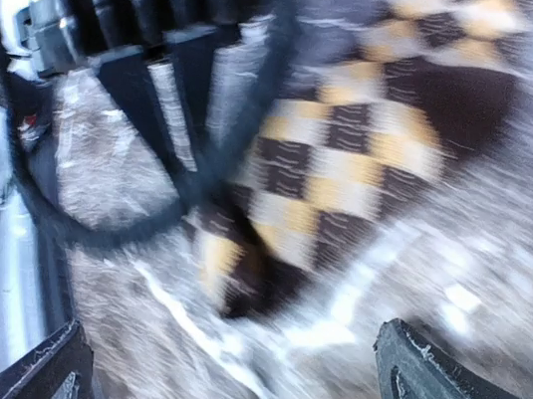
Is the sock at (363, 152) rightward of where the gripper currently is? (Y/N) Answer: Y
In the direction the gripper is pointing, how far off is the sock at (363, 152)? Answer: Around 6.0 centimetres
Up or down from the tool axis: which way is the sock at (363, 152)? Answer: Up
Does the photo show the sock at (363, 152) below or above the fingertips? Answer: Above
